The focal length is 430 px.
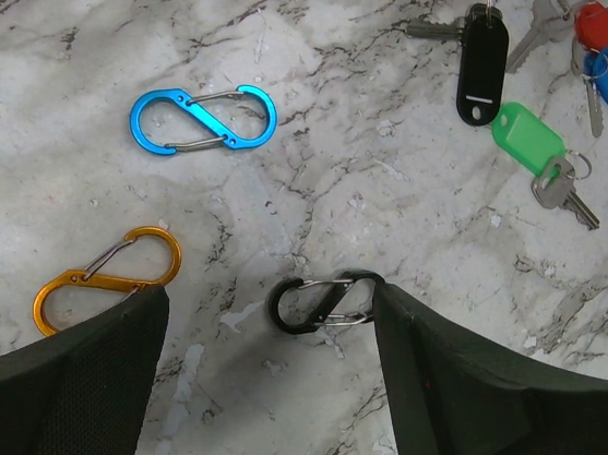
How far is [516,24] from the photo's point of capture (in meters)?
0.21

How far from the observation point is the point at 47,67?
0.446 feet

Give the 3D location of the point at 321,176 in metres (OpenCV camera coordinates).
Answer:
(0.007, -0.020, 0.173)

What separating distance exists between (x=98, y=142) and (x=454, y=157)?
0.15 meters

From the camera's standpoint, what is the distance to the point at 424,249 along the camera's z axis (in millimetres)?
193

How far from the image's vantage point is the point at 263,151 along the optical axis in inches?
6.44

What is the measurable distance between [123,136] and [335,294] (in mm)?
97

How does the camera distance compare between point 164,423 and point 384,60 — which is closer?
point 164,423

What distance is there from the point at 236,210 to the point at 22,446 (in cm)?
10.6

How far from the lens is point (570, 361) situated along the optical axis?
0.23 m

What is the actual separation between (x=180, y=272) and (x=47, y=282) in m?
0.04

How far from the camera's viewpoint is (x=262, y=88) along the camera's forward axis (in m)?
0.16

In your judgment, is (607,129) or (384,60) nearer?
(384,60)

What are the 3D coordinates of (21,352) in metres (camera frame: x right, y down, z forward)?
(-0.058, 0.026, 0.084)

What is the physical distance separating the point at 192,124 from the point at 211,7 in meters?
0.04

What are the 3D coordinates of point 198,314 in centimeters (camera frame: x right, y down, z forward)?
(-3.9, 3.2, 15.7)

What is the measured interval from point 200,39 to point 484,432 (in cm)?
14.7

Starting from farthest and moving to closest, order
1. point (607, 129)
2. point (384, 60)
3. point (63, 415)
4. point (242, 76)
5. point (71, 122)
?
point (607, 129), point (384, 60), point (242, 76), point (71, 122), point (63, 415)

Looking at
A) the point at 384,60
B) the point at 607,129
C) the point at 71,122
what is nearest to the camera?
the point at 71,122

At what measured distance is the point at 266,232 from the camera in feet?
0.54

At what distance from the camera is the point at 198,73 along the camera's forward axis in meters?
0.15

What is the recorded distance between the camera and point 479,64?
195mm
